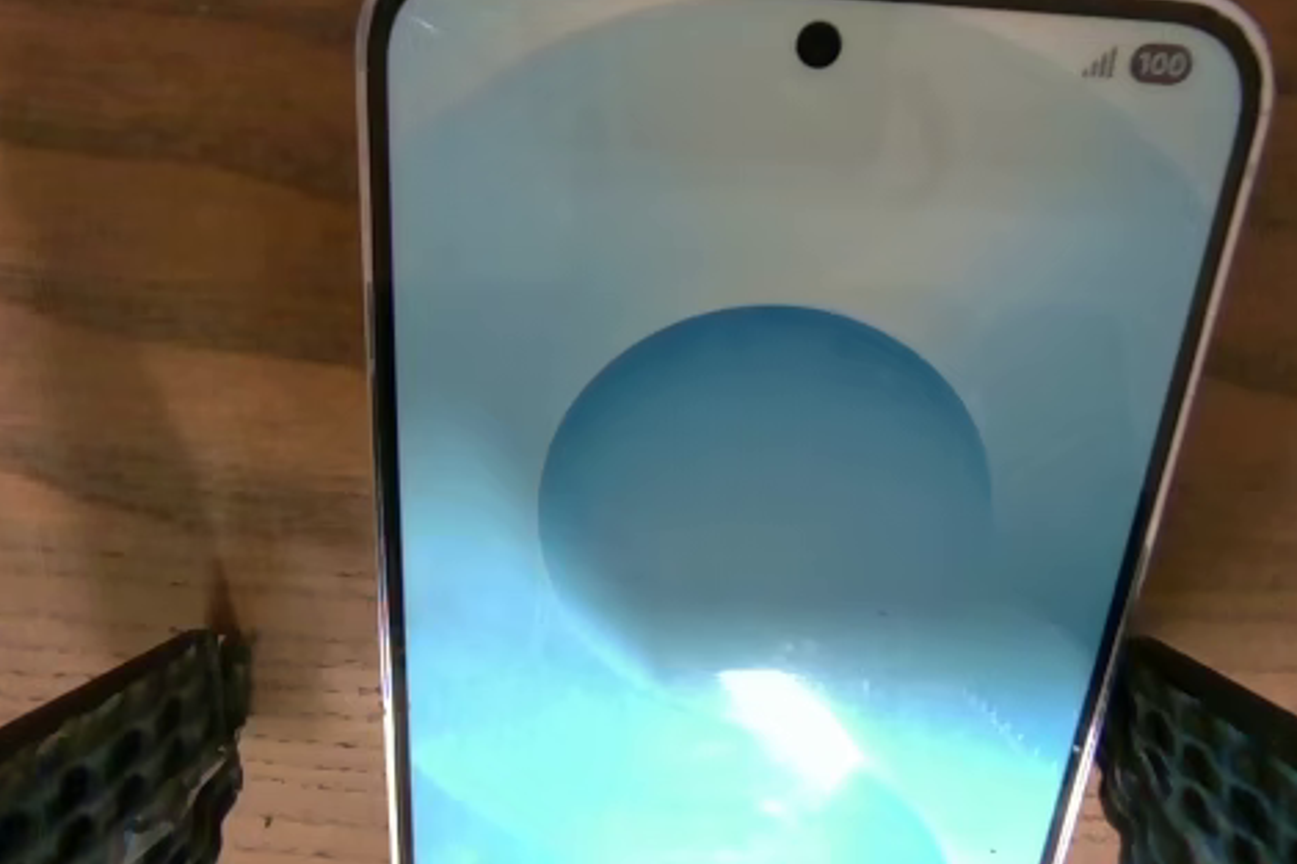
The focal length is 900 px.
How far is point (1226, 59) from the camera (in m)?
0.07
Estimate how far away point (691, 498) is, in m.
0.08
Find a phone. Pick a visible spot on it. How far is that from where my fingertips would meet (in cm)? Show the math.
Where the fingertips would meet: pixel (652, 689), depth ≈ 9.5 cm
Phone: pixel (807, 429), depth ≈ 8.1 cm
Forward = object depth - fingertip depth = 8.1 - 9.5 = -1.4 cm
Right of the fingertips ≈ 1.4 cm
Down from the fingertips ≈ -2.9 cm
Distance = √(forward² + right² + down²) = √((-1.4)² + 1.4² + (-2.9)²) = 3.5 cm
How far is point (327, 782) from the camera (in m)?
0.10
